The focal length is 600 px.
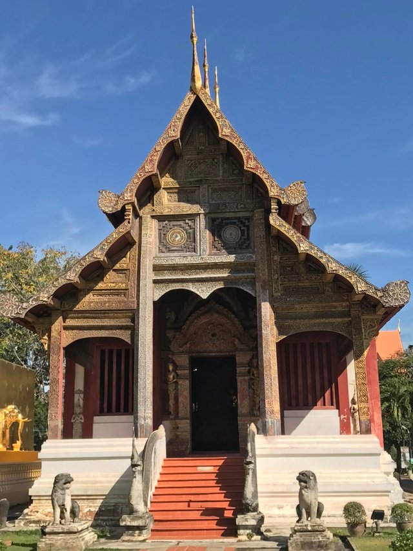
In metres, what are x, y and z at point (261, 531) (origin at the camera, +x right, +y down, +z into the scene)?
(0.80, 3.74, 8.80)

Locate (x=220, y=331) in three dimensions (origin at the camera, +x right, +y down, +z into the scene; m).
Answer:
(0.31, 1.24, 13.40)

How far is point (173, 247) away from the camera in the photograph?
11.7 m

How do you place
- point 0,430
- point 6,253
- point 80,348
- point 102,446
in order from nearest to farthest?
point 102,446
point 80,348
point 0,430
point 6,253

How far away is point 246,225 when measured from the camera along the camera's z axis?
11.7 metres

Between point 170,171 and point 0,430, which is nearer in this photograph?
point 170,171

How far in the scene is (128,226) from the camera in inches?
441

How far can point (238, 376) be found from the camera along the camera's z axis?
13.1 m

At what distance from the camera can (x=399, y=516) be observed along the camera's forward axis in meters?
8.62

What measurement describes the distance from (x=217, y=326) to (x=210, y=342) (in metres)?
0.40

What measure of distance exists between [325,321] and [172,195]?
12.8 ft

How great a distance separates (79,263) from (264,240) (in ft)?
11.4

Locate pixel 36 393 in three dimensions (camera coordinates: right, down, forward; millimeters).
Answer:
(-8090, 5634, 28688)

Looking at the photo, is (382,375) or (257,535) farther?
(382,375)

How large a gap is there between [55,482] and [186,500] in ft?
7.66

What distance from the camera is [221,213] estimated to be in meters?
11.8

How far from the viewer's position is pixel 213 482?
10.2 metres

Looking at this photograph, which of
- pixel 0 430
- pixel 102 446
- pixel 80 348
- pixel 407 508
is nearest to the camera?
pixel 407 508

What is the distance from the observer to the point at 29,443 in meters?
17.8

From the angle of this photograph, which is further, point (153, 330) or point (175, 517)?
point (153, 330)

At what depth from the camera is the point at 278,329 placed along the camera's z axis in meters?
11.1

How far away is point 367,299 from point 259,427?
313cm

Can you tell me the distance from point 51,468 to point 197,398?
12.9ft
